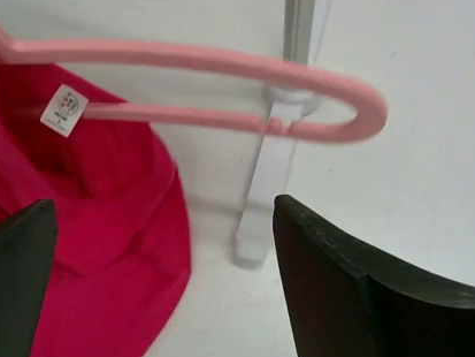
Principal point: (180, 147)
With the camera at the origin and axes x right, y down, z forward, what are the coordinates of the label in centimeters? [-8.0, -2.6, 31.4]
